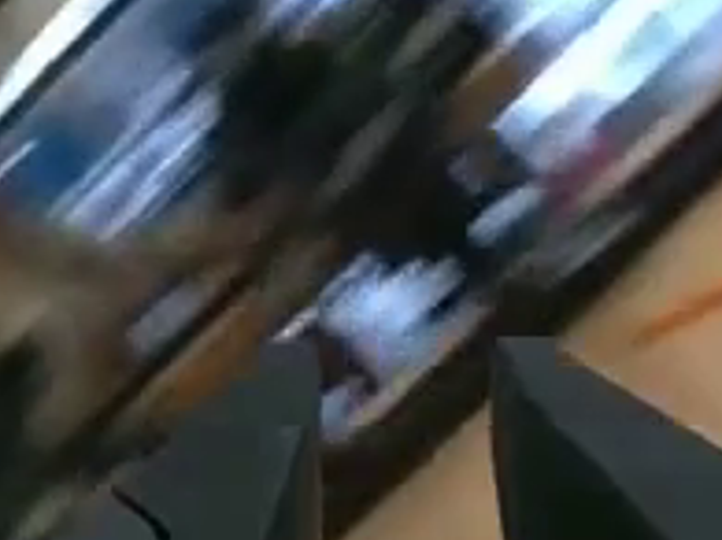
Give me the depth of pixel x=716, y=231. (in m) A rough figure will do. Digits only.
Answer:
0.69
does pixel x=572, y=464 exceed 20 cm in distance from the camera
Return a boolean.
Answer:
False
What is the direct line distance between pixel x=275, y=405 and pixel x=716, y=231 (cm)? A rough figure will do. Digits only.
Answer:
64
